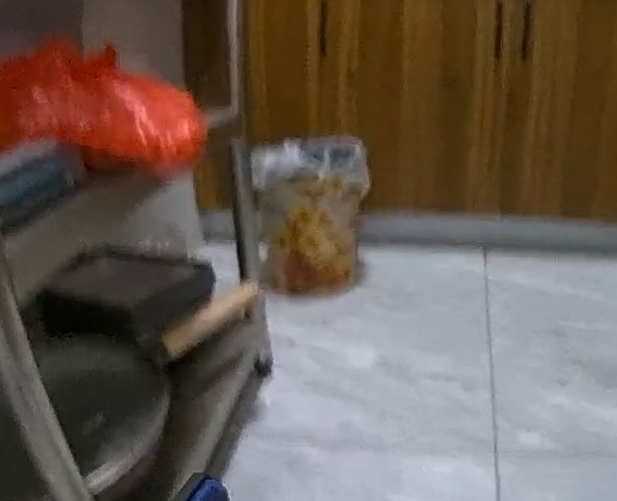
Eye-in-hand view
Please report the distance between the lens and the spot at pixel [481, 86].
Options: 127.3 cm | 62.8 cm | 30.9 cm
127.3 cm
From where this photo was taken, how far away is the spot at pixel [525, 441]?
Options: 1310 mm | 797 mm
797 mm
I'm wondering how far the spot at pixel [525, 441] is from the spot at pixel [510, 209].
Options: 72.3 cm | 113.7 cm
72.3 cm
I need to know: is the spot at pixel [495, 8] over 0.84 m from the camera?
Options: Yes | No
Yes
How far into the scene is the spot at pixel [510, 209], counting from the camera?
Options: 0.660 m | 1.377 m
1.377 m
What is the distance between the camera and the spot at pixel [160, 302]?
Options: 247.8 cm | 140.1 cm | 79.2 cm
79.2 cm
